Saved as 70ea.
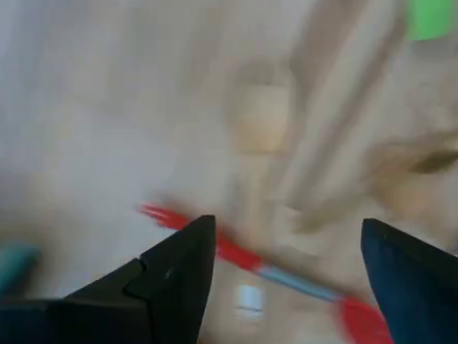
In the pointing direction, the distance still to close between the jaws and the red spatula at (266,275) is 21 cm.
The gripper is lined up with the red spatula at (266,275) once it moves 0 cm left and 16 cm down.
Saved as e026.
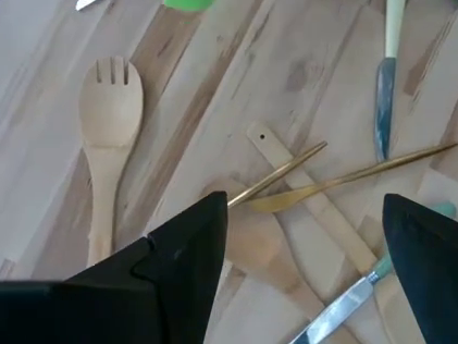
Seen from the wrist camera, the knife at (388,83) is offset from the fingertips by 10 cm right.
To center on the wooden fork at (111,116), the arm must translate left.
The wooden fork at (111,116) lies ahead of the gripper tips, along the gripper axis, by 22 cm.
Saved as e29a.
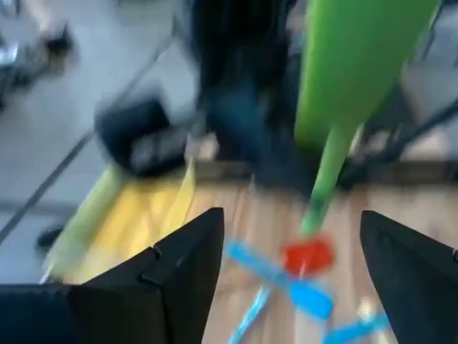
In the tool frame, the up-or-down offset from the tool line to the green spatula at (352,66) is 5 cm up.
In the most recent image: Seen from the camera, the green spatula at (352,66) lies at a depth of 9 cm.
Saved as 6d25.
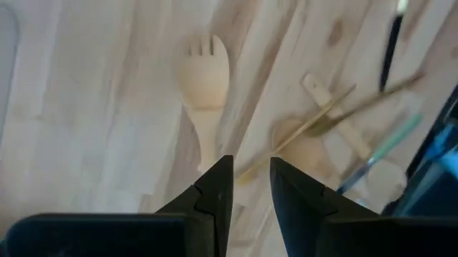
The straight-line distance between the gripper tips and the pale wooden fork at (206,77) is 18 cm.
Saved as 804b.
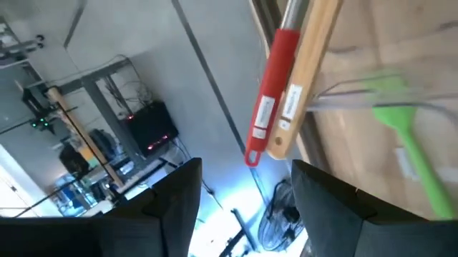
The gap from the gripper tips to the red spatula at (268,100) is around 11 cm.
